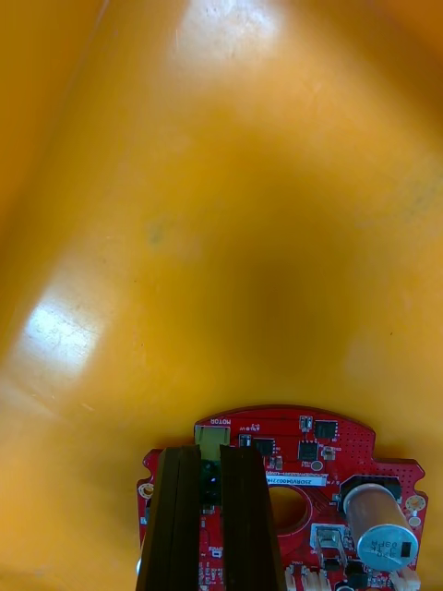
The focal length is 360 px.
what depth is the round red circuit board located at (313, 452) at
Approximately 11.1 centimeters.

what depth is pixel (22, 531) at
Approximately 13.9 centimeters.

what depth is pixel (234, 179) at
Approximately 8.4 centimeters.

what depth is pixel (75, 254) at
Approximately 9.4 centimeters.

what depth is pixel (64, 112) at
Approximately 8.0 centimeters.

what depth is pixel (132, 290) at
Approximately 9.7 centimeters.

